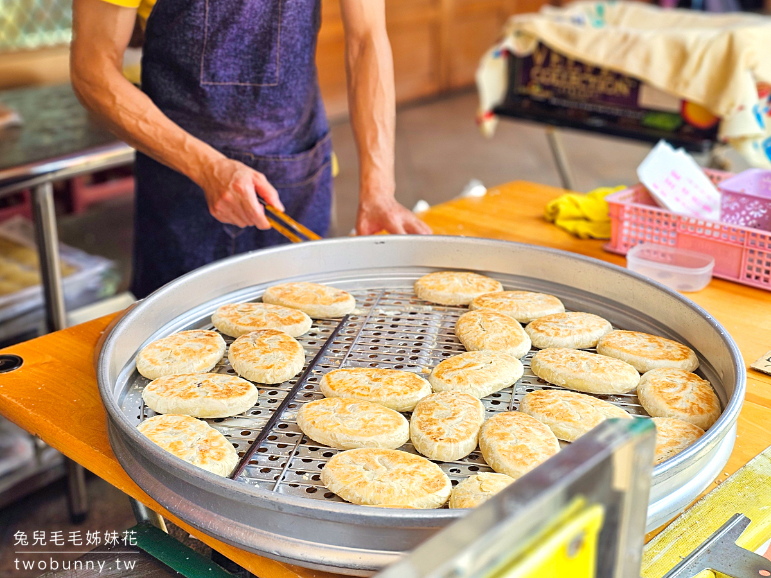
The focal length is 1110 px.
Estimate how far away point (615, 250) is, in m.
1.626
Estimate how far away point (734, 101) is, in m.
2.411
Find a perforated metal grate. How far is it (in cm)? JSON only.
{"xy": [354, 345], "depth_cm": 132.8}
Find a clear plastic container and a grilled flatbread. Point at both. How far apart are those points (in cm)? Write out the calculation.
Clear plastic container: pixel (671, 266), depth ≈ 149.9 cm
Grilled flatbread: pixel (386, 478), depth ≈ 110.2 cm
Difference across the image ≈ 44.2 cm
Depth difference = 149.9 − 110.2 = 39.7 cm
Distance = √(difference across the image² + depth difference²) = √(44.2² + 39.7²) = 59.4 cm
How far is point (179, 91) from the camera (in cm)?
161.5
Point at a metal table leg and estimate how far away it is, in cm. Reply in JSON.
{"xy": [55, 318], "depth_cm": 202.8}
